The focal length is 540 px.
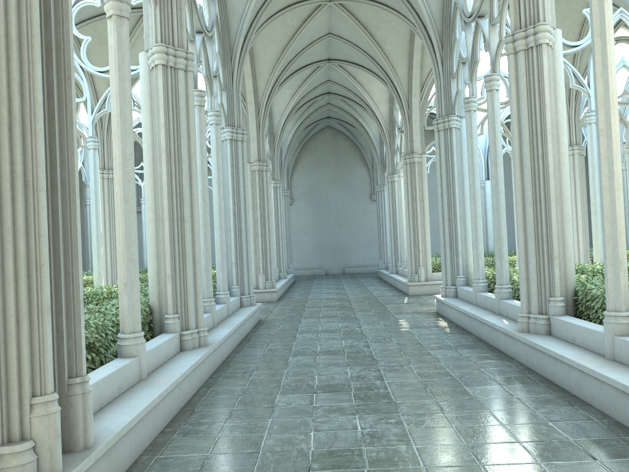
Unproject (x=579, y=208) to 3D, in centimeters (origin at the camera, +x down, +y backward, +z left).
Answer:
(-80, -1561, -759)

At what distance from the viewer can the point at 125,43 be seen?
17.1 ft

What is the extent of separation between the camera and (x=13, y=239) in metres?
2.92

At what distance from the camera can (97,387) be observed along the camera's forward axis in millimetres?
4200

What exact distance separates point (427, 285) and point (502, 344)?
27.1 feet

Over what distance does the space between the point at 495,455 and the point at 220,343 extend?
4.24 m

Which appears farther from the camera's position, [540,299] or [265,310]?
[265,310]

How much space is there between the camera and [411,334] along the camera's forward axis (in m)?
9.03

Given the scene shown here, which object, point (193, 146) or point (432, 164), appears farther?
point (432, 164)

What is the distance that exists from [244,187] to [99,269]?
351 centimetres

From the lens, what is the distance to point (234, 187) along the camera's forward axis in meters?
11.2

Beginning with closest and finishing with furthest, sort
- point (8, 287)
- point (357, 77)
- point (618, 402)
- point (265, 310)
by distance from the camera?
point (8, 287), point (618, 402), point (265, 310), point (357, 77)

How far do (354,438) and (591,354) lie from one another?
261 centimetres

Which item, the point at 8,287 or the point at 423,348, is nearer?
the point at 8,287

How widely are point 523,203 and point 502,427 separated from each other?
322cm

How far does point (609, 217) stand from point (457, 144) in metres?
6.32

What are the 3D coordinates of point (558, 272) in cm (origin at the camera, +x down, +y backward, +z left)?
(43, -643, -288)

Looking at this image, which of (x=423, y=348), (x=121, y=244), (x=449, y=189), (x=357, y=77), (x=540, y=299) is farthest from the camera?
(x=357, y=77)

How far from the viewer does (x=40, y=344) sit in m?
2.97

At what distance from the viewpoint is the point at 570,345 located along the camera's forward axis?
228 inches

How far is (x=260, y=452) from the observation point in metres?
4.13

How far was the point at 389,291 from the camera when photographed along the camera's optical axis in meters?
17.3

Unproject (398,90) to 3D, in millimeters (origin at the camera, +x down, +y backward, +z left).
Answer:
(-4186, -15695, -2416)
